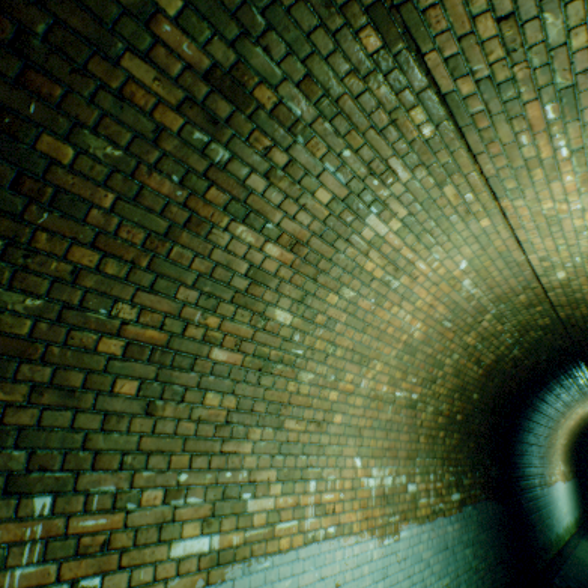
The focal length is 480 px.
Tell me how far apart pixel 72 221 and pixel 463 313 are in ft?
14.1

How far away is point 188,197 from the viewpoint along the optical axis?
2.52 metres

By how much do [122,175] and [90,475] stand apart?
1443mm

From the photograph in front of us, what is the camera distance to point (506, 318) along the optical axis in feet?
19.8

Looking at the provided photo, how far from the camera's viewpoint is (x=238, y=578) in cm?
310

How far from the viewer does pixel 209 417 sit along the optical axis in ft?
10.1

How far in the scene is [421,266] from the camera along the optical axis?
419 cm

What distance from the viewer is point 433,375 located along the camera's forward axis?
575cm

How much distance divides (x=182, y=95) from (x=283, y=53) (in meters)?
0.51

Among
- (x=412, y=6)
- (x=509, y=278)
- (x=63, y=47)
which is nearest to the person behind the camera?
(x=63, y=47)

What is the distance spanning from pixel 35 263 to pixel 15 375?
48 centimetres

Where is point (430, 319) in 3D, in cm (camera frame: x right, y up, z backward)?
(146, -27, -497)

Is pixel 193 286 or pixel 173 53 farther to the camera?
pixel 193 286

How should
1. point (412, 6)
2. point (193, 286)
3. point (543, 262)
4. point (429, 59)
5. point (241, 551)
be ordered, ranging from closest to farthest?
point (412, 6)
point (429, 59)
point (193, 286)
point (241, 551)
point (543, 262)

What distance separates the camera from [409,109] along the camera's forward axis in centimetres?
273

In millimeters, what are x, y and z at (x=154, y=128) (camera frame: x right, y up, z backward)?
(-618, 745, -2227)

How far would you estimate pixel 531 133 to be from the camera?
2806 millimetres

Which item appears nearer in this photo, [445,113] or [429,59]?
[429,59]

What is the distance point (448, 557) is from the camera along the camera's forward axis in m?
6.07

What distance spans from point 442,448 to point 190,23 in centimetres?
605

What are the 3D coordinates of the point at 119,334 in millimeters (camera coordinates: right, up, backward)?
(-870, -205, -2528)

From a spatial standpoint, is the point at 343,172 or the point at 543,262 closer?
the point at 343,172

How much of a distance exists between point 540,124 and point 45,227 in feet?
8.79
